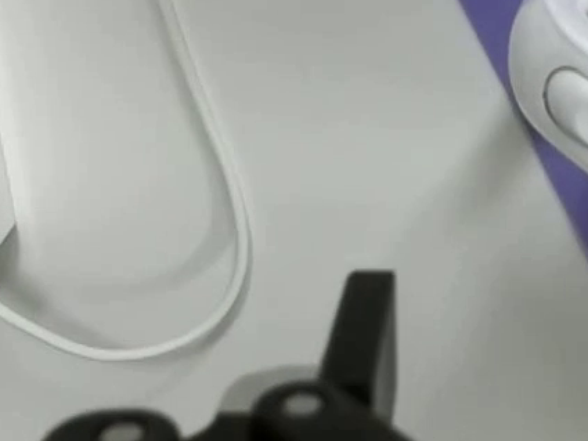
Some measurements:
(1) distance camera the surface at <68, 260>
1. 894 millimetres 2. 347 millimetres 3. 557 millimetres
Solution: 3
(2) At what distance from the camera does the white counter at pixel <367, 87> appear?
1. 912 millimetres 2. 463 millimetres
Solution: 2
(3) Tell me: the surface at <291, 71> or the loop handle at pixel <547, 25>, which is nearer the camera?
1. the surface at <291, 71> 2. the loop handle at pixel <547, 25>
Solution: 2
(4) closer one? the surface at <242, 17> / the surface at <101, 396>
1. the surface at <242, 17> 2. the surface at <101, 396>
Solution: 1
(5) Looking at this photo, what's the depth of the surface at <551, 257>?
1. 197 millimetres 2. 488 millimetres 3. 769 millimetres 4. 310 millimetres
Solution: 2
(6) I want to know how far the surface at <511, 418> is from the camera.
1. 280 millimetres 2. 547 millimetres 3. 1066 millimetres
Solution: 2
